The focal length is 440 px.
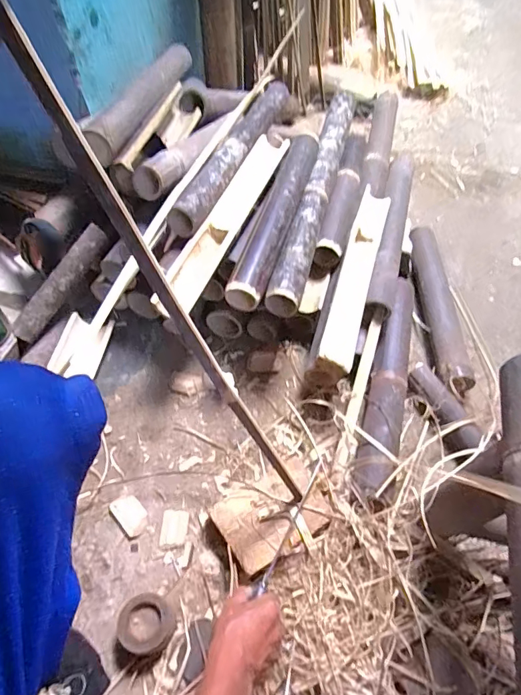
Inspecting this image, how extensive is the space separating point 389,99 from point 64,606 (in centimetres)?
132.0

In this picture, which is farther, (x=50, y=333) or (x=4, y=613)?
(x=50, y=333)

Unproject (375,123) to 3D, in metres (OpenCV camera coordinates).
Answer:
(0.310, -0.604, 1.173)

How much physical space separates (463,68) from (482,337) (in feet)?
3.776

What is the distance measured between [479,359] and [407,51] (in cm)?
122.5

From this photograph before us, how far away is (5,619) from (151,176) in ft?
2.149

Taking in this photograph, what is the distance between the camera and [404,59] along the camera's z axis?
150.6 centimetres

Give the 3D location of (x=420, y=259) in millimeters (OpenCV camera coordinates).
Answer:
(358, -197, 975)

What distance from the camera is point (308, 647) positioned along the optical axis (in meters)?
0.574

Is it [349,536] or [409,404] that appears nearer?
[349,536]

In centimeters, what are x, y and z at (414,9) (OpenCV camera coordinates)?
(56.1, -123.0, 158.5)

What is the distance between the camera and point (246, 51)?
4.462ft

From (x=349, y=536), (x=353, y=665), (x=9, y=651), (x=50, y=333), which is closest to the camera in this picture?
(x=9, y=651)

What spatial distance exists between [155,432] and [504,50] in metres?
1.909

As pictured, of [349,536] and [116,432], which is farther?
[116,432]

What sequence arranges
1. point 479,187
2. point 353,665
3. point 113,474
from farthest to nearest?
point 479,187 → point 113,474 → point 353,665

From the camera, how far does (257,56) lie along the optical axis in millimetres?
1407

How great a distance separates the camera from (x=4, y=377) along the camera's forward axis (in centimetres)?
31.9

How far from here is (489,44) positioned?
1.699 m

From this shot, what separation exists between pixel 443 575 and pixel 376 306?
0.448 m

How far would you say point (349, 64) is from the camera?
1.596 m

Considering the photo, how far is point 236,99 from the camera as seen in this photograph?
1.028m

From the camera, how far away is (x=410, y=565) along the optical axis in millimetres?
623
